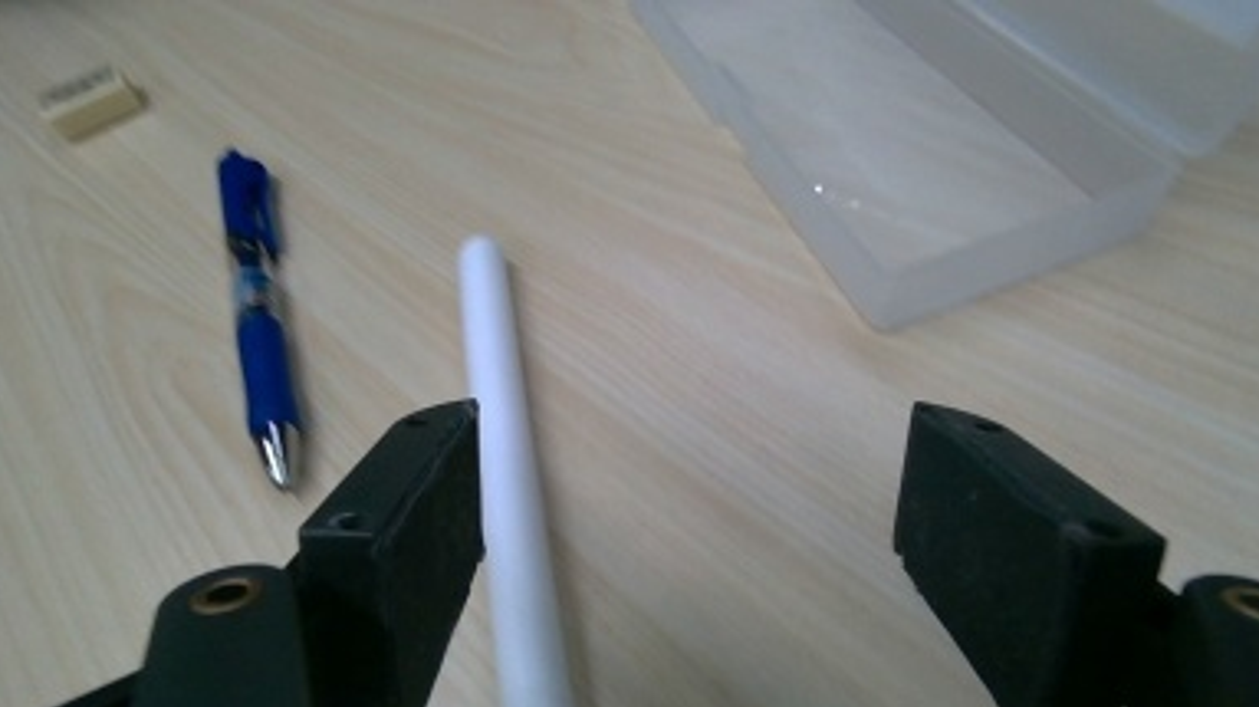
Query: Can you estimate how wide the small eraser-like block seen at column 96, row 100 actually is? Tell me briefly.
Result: Roughly 31 mm.
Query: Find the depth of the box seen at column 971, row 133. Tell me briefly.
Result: Around 200 mm.
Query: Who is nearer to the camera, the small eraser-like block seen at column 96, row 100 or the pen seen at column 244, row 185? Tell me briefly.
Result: The closer one is the pen.
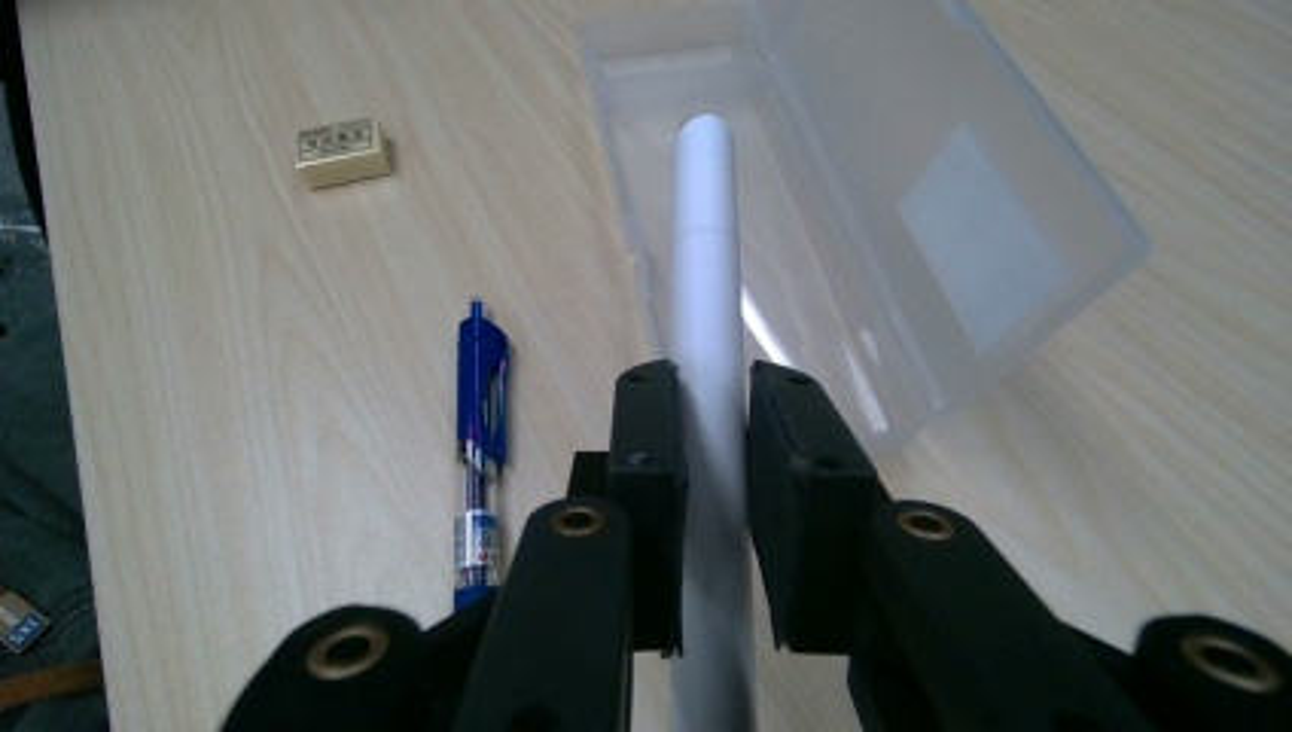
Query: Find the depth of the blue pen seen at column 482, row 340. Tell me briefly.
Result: Around 210 mm.
